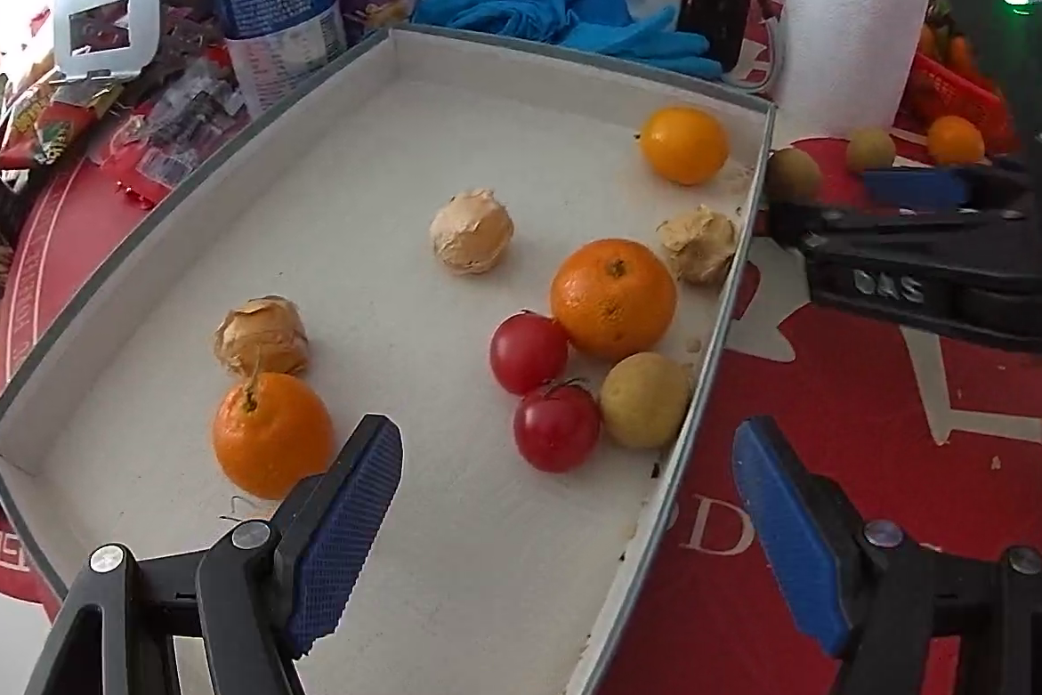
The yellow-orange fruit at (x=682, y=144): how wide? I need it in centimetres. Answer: 3.8 centimetres
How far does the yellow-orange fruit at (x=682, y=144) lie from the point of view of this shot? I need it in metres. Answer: 0.213 metres
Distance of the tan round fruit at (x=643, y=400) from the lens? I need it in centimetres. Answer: 14.0 centimetres
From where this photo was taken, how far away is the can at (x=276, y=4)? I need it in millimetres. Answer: 205 millimetres
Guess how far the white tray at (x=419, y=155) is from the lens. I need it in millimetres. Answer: 241 millimetres
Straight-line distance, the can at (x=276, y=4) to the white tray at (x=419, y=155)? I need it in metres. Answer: 0.104 metres
